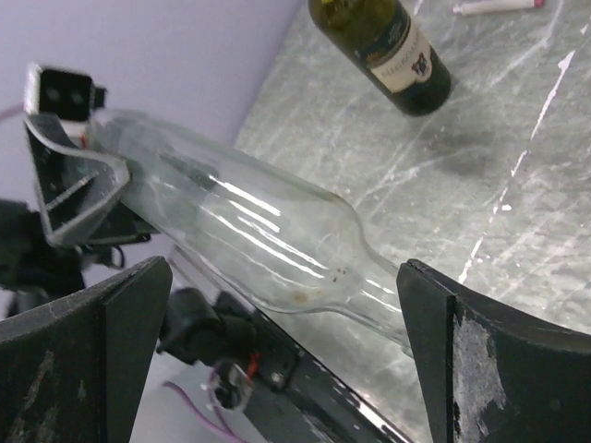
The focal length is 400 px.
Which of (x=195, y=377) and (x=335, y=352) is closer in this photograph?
(x=335, y=352)

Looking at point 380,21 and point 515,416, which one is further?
point 380,21

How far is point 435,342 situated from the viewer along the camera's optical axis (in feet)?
0.361

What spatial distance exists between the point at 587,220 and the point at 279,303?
31.4 centimetres

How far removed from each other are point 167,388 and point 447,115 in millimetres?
610

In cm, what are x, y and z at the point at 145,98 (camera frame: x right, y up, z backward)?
(-25.2, 20.7, -67.1)

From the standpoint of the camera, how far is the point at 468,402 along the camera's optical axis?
9.0 centimetres

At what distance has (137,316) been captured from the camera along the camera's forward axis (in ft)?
0.396

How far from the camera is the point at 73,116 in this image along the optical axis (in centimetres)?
33.3

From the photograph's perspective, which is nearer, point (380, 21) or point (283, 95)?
point (380, 21)

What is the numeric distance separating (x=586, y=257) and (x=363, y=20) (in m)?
0.294

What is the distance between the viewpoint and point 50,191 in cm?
26.8

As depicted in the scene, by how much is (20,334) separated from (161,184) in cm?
16.0

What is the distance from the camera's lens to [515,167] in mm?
411

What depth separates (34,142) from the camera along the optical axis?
27.5 cm

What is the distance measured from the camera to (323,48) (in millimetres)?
677

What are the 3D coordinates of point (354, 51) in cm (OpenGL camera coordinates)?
(6.0, 17.4, -40.5)

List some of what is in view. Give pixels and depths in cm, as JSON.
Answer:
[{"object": "bottle", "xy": [242, 221], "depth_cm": 20.4}]
